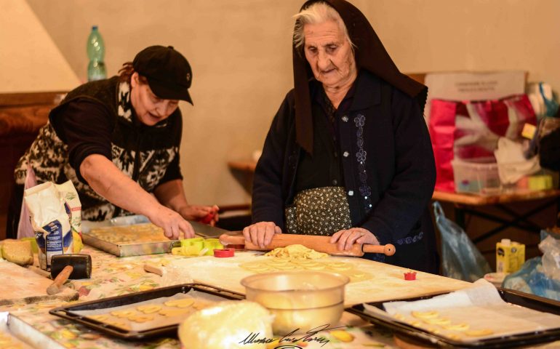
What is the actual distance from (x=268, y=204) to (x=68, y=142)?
2.96 feet

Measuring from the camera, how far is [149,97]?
10.3 ft

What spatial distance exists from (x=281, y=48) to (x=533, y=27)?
2.36 meters

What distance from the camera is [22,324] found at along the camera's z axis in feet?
5.87

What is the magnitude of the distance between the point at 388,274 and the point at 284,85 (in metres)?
4.63

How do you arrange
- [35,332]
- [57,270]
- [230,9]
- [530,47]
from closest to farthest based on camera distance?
1. [35,332]
2. [57,270]
3. [530,47]
4. [230,9]

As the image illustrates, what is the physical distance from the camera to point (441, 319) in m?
1.64

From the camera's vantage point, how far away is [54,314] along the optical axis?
176cm

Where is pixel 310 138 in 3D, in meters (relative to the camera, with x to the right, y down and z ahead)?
(0.12, -0.13, 2.83)

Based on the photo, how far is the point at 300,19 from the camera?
2.85m

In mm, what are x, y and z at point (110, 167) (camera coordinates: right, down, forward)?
(-647, -26, 2912)

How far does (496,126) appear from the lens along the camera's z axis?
475 centimetres

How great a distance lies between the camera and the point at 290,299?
5.15 feet

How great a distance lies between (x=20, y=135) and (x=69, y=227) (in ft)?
8.76

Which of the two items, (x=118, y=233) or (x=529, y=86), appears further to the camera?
(x=529, y=86)

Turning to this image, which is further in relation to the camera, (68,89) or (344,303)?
(68,89)

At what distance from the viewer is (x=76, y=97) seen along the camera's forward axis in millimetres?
3160

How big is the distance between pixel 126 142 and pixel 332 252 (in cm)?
119

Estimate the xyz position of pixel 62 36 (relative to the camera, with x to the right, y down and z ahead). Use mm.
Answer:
(-1616, -1026, 5664)

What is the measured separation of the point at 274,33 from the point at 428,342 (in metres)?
5.37

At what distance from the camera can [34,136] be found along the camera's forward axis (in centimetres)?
497

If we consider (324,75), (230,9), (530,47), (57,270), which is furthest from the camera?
(230,9)

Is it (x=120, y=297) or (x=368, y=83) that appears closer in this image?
(x=120, y=297)
